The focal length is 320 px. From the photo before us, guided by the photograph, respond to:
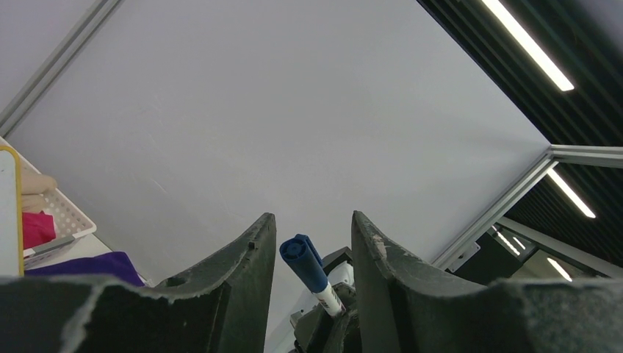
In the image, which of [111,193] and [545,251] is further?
[545,251]

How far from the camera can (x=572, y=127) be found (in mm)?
2371

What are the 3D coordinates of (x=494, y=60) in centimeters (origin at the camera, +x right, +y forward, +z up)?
(141.4, 250.9, 93.1)

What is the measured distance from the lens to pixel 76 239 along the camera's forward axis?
0.594 m

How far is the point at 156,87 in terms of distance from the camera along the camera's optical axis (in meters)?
0.766

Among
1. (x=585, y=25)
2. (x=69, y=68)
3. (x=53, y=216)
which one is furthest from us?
(x=585, y=25)

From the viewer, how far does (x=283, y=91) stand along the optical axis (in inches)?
30.18

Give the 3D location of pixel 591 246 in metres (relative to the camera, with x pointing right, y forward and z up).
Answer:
(3.185, 3.647, -0.801)

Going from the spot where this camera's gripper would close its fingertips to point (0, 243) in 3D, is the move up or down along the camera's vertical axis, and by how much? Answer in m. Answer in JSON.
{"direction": "down", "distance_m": 0.065}

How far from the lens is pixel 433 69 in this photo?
759mm

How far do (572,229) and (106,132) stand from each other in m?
4.577

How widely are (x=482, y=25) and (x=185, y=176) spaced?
2456 mm

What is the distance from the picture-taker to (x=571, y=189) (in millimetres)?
3155

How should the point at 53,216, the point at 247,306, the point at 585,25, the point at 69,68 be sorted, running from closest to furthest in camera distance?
the point at 247,306
the point at 53,216
the point at 69,68
the point at 585,25

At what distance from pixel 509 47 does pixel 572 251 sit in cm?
327.0

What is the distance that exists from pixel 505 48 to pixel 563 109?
62.3cm

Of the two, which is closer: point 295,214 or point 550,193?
point 295,214

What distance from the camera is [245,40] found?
2.468 feet

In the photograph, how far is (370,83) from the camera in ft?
2.505

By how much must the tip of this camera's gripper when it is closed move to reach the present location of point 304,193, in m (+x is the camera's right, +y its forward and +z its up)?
(-0.028, 0.648, -0.020)

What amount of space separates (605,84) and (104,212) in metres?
2.653

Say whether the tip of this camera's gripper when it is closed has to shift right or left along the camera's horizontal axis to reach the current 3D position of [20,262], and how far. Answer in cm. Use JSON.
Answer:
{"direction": "left", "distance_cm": 40.7}

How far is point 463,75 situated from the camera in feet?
2.497

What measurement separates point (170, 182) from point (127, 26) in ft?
1.263

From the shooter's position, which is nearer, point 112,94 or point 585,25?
point 112,94

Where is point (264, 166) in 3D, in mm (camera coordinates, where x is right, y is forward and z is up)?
(-130, 790, 27)

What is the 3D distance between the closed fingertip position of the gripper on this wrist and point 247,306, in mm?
69
